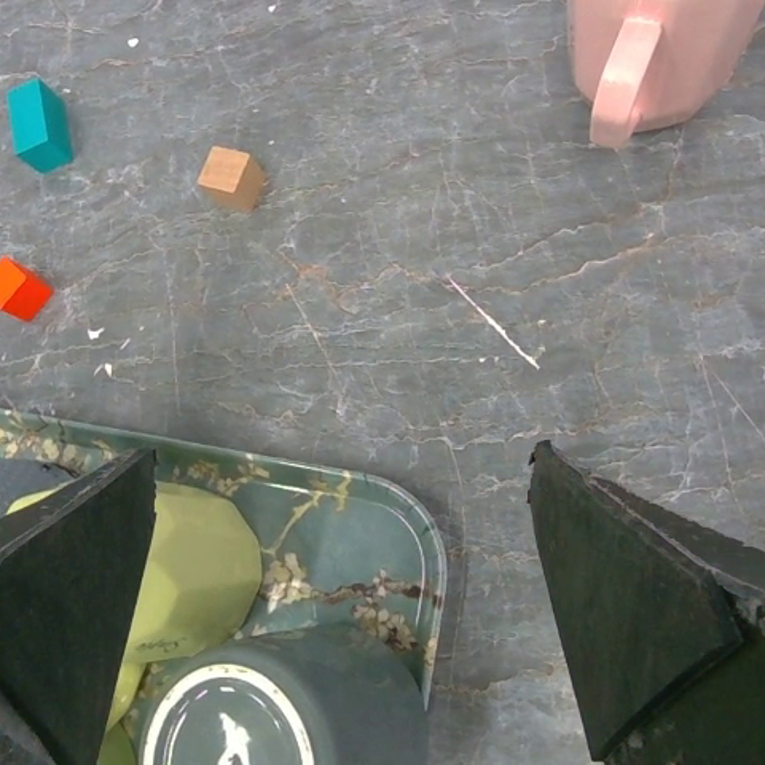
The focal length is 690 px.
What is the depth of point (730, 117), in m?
0.346
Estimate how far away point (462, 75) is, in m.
0.389
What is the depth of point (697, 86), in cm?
30.3
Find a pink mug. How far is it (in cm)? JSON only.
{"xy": [654, 48], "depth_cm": 26.1}
